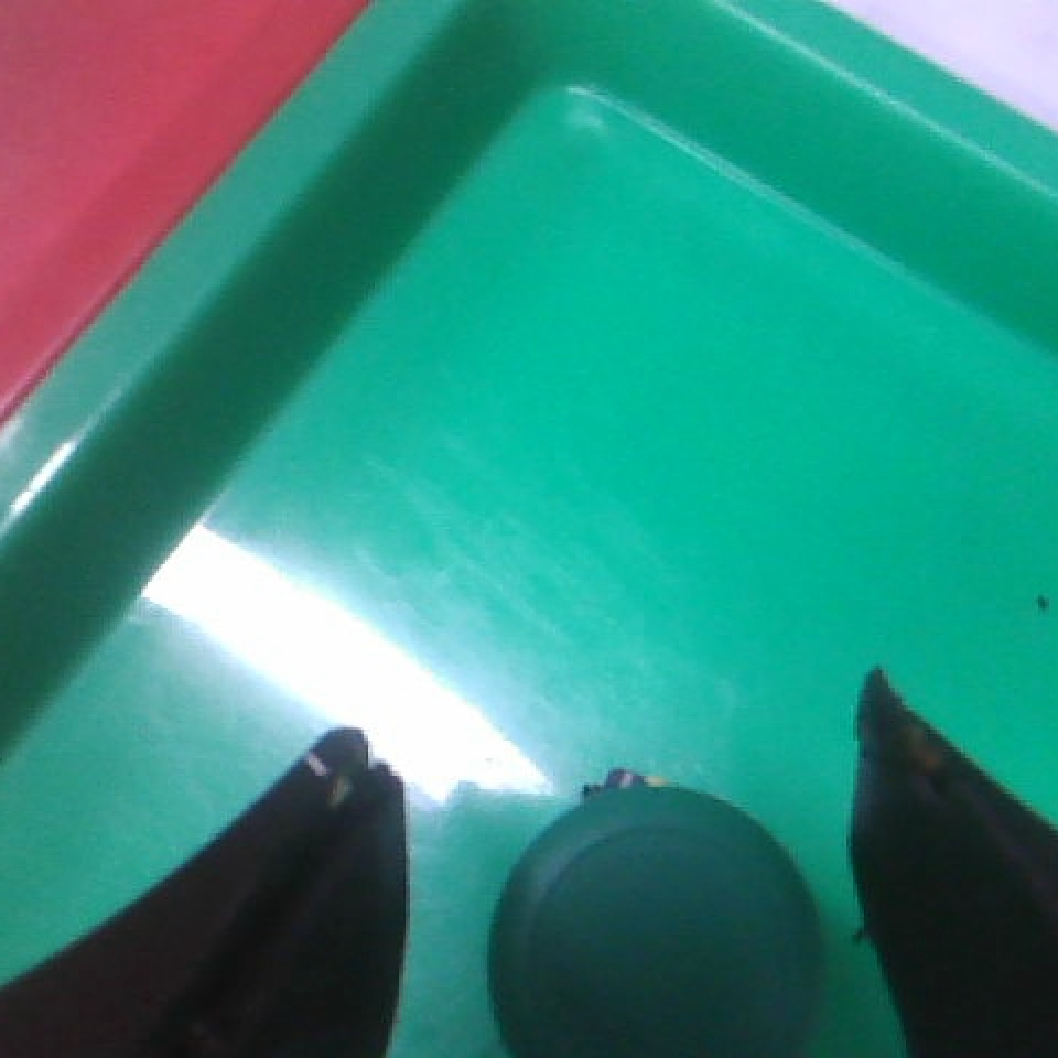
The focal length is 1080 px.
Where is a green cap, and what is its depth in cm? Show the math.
Position in the image: (653, 929)
Opposite edges: (494, 914), (818, 914)
Span in pixels = 818 - 494 = 324 px
True span ≈ 3.8 cm
Depth = focal length × true span / span in pixels = 1080 × 3.8 / 324 = 12.7 cm
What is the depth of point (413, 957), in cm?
19.4
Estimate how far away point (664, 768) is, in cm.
20.5
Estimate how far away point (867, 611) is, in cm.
21.5
